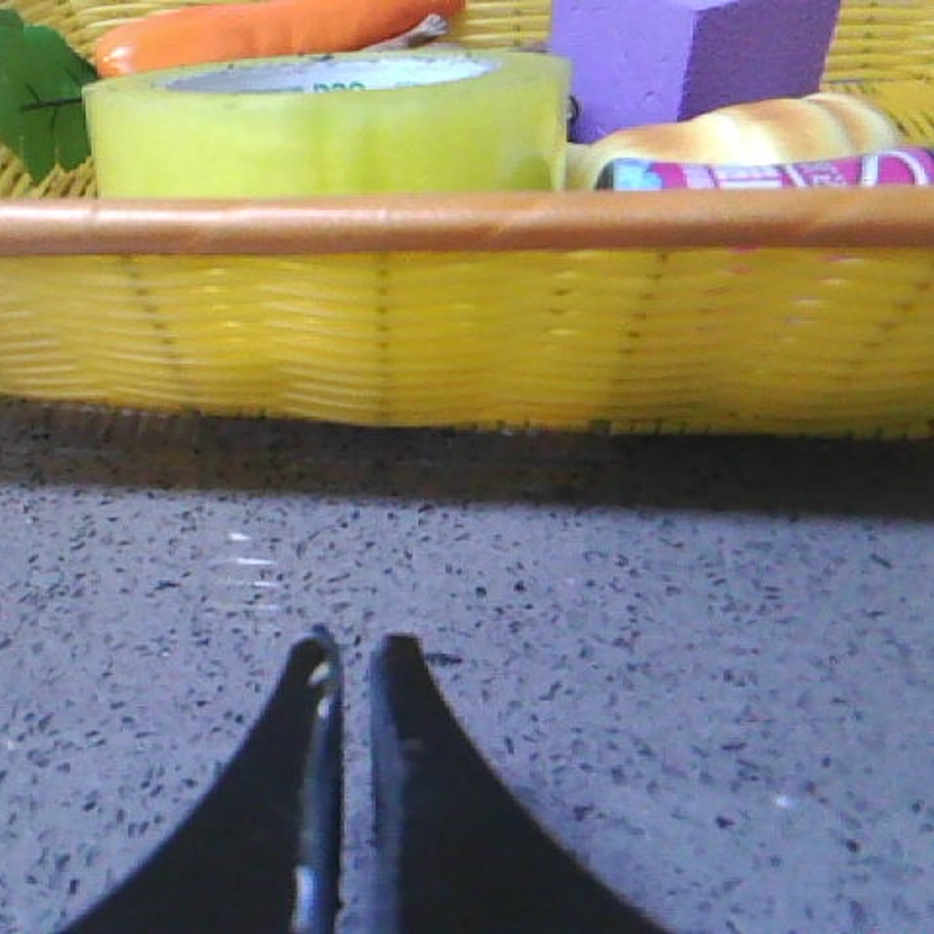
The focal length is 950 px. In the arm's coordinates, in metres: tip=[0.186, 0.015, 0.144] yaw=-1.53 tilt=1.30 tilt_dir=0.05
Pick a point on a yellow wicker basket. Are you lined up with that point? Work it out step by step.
Yellow wicker basket: pixel (337, 333)
Going straight down, the gripper lands at: (363, 877)
Gap right in the picture ≈ 0.000 m
Gap up in the picture ≈ 0.079 m
Picture right, in the arm's axes = (cos(yaw), sin(yaw)) = (cos(-1.53), sin(-1.53)) = (0.041, -0.999)
Picture up, in the arm's axes = (-sin(yaw), cos(yaw)) = (0.999, 0.041)
Move = gap right * picture right + gap up * picture up = 0.000 * (0.041, -0.999) + 0.079 * (0.999, 0.041) = (0.079, 0.003) m
New position = tip + move = (0.186, 0.015) + (0.079, 0.003) = (0.265, 0.018) m
Distance to move = sqrt(0.079^2 + 0.003^2) = 0.079 m
Lined up (within 0.02 m)? 0.079 >= 0.02, so no
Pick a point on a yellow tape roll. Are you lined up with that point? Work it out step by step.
Yellow tape roll: pixel (323, 119)
Going straight down, the gripper lands at: (363, 877)
Gap right in the picture ≈ 0.000 m
Gap up in the picture ≈ 0.109 m
Picture right, in the arm's axes = (cos(yaw), sin(yaw)) = (cos(-1.53), sin(-1.53)) = (0.041, -0.999)
Picture up, in the arm's axes = (-sin(yaw), cos(yaw)) = (0.999, 0.041)
Move = gap right * picture right + gap up * picture up = 0.000 * (0.041, -0.999) + 0.109 * (0.999, 0.041) = (0.109, 0.004) m
New position = tip + move = (0.186, 0.015) + (0.109, 0.004) = (0.295, 0.019) m
Distance to move = sqrt(0.109^2 + 0.004^2) = 0.109 m
Lined up (within 0.02 m)? 0.109 >= 0.02, so no
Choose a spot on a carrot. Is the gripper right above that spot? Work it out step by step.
Carrot: pixel (277, 30)
Going straight down, the gripper lands at: (363, 877)
Gap right in the picture ≈ -0.016 m
Gap up in the picture ≈ 0.283 m
Picture right, in the arm's axes = (cos(yaw), sin(yaw)) = (cos(-1.53), sin(-1.53)) = (0.041, -0.999)
Picture up, in the arm's axes = (-sin(yaw), cos(yaw)) = (0.999, 0.041)
Move = gap right * picture right + gap up * picture up = -0.016 * (0.041, -0.999) + 0.283 * (0.999, 0.041) = (0.282, 0.028) m
New position = tip + move = (0.186, 0.015) + (0.282, 0.028) = (0.468, 0.043) m
Distance to move = sqrt(0.282^2 + 0.028^2) = 0.283 m
Lined up (within 0.02 m)? 0.283 >= 0.02, so no
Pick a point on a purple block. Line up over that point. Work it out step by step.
Purple block: pixel (687, 49)
Going straight down, the gripper lands at: (363, 877)
Gap right in the picture ≈ 0.101 m
Gap up in the picture ≈ 0.201 m
Picture right, in the arm's axes = (cos(yaw), sin(yaw)) = (cos(-1.53), sin(-1.53)) = (0.041, -0.999)
Picture up, in the arm's axes = (-sin(yaw), cos(yaw)) = (0.999, 0.041)
Move = gap right * picture right + gap up * picture up = 0.101 * (0.041, -0.999) + 0.201 * (0.999, 0.041) = (0.205, -0.093) m
New position = tip + move = (0.186, 0.015) + (0.205, -0.093) = (0.391, -0.078) m
Distance to move = sqrt(0.205^2 + (-0.093)^2) = 0.225 m
Lined up to begin with (within 0.02 m)? 0.225 >= 0.02, so no
